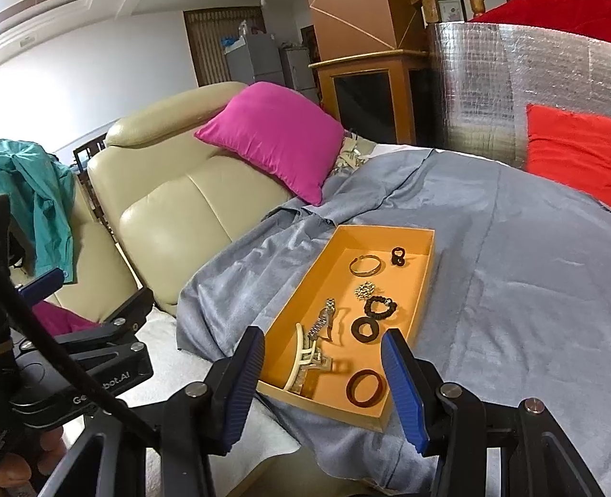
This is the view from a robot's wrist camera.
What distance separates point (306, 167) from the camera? 77.1cm
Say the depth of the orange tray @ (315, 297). 52.0cm
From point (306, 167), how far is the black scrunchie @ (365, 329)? 49.0cm
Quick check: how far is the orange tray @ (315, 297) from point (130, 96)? 411.4cm
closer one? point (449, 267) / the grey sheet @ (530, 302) the grey sheet @ (530, 302)
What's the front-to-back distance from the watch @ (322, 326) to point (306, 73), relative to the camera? 399.1cm
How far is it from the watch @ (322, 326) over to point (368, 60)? 99.5cm
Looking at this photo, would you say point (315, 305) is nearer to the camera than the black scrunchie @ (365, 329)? no
